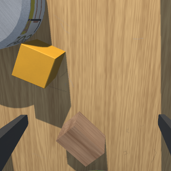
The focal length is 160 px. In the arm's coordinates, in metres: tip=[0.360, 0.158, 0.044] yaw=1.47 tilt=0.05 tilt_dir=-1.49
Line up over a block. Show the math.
Block: pixel (82, 139)
Going straight down, the gripper lands at: (99, 84)
Gap right in the image ≈ -0.014 m
Gap up in the image ≈ -0.047 m
Image right, in the arm's axes = (cos(yaw), sin(yaw)) = (cos(1.47), sin(1.47)) = (0.101, 0.995)
Image up, in the arm's axes = (-sin(yaw), cos(yaw)) = (-0.995, 0.101)
Move = gap right * image right + gap up * image up = -0.014 * (0.101, 0.995) + (-0.047) * (-0.995, 0.101) = (0.045, -0.019) m
Target = tip + move = (0.360, 0.158) + (0.045, -0.019) = (0.405, 0.139) m
Distance to move = sqrt(0.045^2 + (-0.019)^2) = 0.049 m
Lined up already (within 0.02 m)? 0.049 >= 0.02, so no
